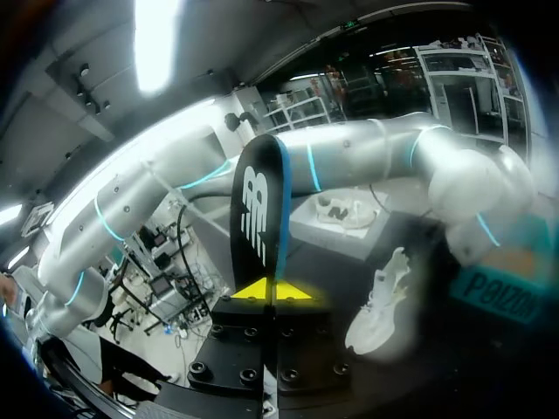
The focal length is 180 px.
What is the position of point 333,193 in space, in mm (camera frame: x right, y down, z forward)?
(280, -87, 841)

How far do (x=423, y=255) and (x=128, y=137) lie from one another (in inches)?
205.94

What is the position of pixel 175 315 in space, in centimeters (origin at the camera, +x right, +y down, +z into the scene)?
(-112.4, 118.1, 164.0)

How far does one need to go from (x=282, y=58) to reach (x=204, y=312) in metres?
5.007

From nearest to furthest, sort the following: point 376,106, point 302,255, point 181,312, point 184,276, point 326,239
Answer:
point 326,239 → point 302,255 → point 181,312 → point 184,276 → point 376,106

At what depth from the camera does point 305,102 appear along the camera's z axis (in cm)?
326.6

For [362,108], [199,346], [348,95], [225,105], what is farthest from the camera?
[225,105]

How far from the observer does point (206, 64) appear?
3.113 m

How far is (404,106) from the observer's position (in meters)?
2.895

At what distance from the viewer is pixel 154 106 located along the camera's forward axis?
10.860 feet

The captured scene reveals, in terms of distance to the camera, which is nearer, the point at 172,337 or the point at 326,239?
the point at 326,239

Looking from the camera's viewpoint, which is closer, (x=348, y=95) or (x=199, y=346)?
(x=199, y=346)

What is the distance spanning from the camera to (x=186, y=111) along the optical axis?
3826mm

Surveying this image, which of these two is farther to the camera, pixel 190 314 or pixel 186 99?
pixel 186 99

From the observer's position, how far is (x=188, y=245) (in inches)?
121.90

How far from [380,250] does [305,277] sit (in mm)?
286

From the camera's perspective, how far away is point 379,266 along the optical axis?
0.510m

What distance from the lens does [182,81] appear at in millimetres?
3381

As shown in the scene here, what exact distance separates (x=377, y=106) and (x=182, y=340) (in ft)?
18.619

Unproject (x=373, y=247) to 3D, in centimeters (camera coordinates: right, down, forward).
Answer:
(35.6, 12.8, 58.6)

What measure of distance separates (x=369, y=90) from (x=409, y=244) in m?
4.639

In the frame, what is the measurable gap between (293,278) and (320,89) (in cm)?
340.7

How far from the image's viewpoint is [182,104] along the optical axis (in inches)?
146.79
